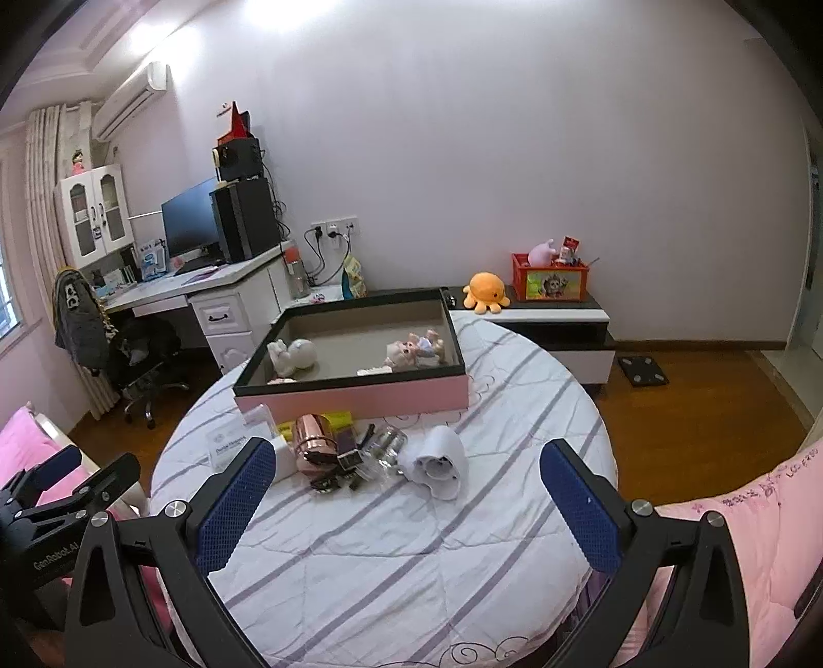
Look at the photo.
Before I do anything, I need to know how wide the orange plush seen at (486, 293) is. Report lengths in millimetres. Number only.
164
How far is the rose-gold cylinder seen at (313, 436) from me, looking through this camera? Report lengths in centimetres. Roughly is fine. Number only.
29
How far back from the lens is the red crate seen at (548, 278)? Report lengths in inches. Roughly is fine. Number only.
48
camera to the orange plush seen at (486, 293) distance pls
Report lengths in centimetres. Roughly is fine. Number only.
122
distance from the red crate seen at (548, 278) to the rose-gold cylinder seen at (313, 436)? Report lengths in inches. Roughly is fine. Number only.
48
